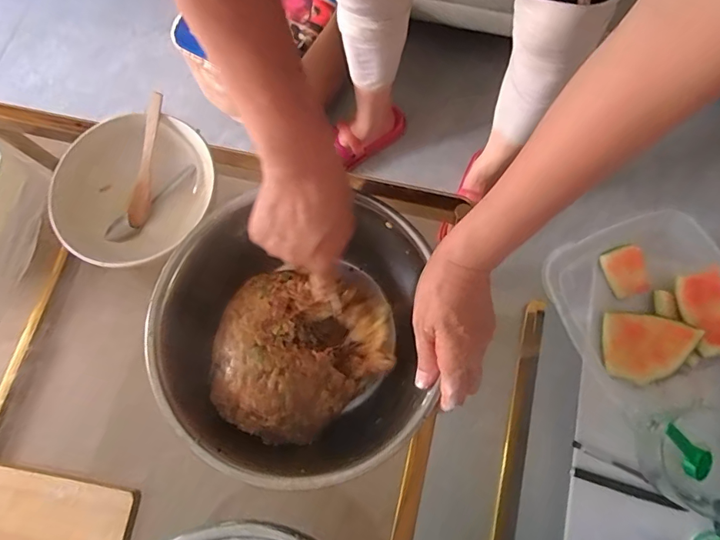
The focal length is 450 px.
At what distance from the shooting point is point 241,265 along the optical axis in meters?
0.486

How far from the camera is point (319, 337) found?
1.520 feet

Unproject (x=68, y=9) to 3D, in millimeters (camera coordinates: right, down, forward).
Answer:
(-813, -727, 1245)

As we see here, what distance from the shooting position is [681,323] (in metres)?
0.527

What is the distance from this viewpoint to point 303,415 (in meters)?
0.416

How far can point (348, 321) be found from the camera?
1.471 ft

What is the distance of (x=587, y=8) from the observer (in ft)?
1.672

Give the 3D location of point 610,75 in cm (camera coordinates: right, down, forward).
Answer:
(15.0, -11.7, 26.7)

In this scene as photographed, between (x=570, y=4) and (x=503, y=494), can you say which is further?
(x=503, y=494)

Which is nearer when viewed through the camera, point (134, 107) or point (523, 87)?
point (523, 87)

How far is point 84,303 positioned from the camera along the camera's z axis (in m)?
0.995

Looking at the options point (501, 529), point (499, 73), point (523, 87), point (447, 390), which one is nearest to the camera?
point (447, 390)

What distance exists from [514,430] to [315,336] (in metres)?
0.530

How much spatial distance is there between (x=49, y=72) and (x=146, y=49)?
26.8 cm

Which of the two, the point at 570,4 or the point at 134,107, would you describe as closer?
the point at 570,4

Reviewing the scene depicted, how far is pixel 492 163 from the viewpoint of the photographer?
0.863 m

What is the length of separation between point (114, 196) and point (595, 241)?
60.9 cm

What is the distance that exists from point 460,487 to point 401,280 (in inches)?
26.21

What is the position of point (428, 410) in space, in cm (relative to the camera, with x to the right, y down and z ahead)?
(5.9, 12.1, 38.3)

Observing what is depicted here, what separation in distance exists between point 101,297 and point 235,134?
491 millimetres

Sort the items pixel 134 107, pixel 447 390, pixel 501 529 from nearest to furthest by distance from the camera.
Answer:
pixel 447 390, pixel 501 529, pixel 134 107

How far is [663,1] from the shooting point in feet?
0.800

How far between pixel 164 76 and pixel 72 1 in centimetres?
39.0
